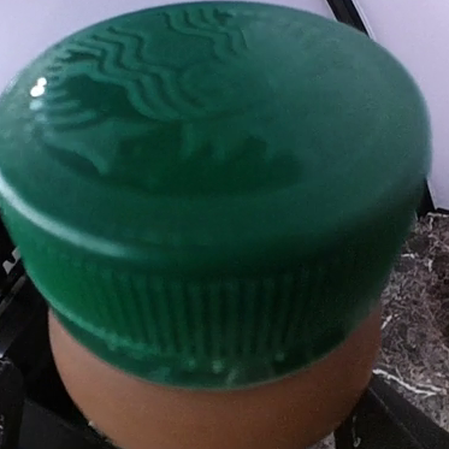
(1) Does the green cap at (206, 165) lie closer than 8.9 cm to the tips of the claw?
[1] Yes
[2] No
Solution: 1
